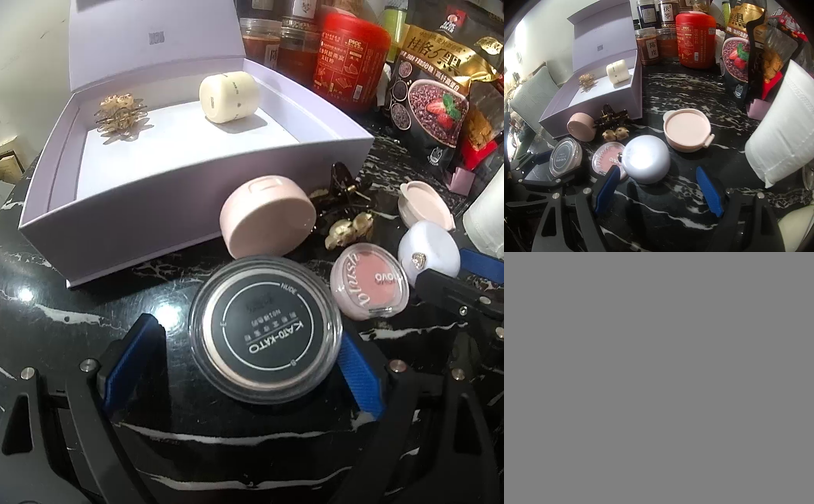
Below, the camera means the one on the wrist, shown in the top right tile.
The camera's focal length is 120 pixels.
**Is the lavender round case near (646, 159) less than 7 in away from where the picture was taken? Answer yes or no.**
Yes

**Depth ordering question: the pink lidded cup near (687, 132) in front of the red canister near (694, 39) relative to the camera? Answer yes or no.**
Yes

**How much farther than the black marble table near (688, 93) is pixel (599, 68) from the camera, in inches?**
Pixel (599, 68) is 3.3 in farther back.

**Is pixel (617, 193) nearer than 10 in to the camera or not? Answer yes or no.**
Yes

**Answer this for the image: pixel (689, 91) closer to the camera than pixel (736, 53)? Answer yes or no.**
No

